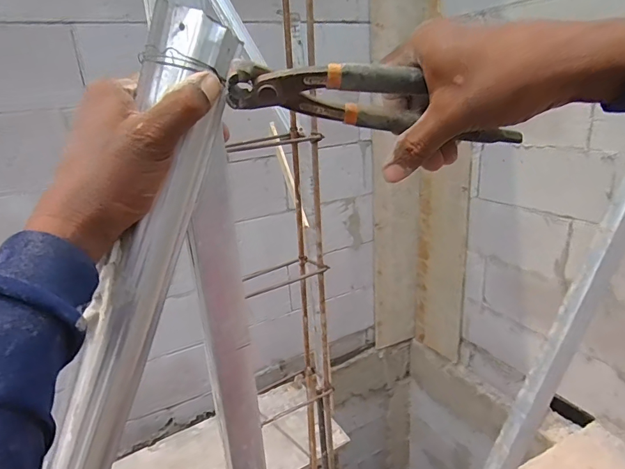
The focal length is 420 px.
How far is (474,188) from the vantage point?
1.434 m

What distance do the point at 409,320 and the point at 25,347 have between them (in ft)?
5.640

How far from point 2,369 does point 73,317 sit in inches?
1.60

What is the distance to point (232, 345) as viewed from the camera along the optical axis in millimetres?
363

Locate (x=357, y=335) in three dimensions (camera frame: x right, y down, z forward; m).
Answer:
(0.187, 0.421, 1.751)

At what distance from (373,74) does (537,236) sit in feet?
3.964

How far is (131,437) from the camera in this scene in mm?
1392

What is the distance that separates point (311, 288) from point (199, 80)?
0.879 m

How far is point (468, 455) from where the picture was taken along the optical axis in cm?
170.6

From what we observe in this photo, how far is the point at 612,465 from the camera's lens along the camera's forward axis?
1099mm

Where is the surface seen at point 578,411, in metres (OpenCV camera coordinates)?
(0.874, 0.582, 1.383)

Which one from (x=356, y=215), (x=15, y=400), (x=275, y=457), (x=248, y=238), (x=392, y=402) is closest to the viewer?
(x=15, y=400)

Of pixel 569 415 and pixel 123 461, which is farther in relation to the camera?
pixel 569 415

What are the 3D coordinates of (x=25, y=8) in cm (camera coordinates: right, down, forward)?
(-65.1, -51.2, 95.5)

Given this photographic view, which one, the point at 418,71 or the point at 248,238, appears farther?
the point at 248,238

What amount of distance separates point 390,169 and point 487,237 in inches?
50.18

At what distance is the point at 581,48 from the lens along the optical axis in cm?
22.3

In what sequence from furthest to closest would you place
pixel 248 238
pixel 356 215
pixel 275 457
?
pixel 356 215, pixel 248 238, pixel 275 457

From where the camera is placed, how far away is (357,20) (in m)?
1.382

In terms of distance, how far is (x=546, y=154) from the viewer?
3.979 ft

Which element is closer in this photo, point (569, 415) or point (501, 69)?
point (501, 69)

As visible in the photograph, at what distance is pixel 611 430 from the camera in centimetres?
122.2

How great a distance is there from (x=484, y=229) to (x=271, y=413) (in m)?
0.918
